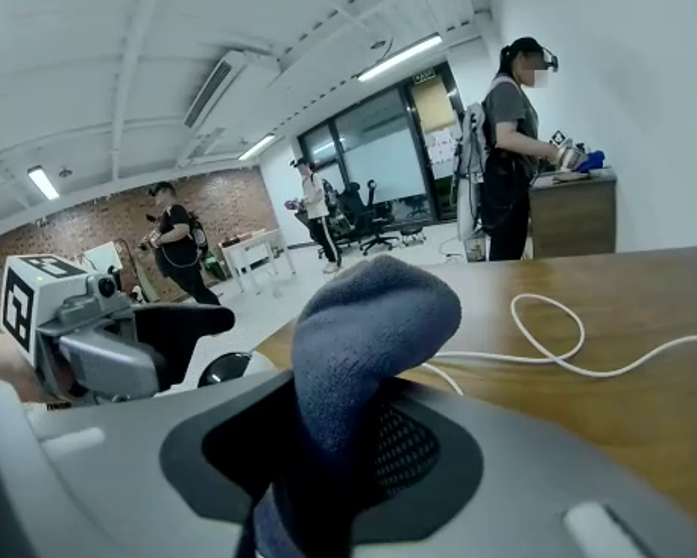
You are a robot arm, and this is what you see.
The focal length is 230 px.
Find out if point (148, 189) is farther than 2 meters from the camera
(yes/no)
yes
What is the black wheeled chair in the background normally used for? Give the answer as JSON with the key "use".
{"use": "sitting on"}
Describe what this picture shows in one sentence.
A gripper holds a soft grey-blue fabric item above a wooden table, while three people wearing headgear stand in a white-ceilinged room with a brick wall behind them.
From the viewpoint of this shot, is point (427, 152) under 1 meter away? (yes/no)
no
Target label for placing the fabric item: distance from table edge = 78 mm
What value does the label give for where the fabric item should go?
78 mm
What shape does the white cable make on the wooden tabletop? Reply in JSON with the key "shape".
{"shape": "loop"}
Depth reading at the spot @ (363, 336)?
0.08 meters
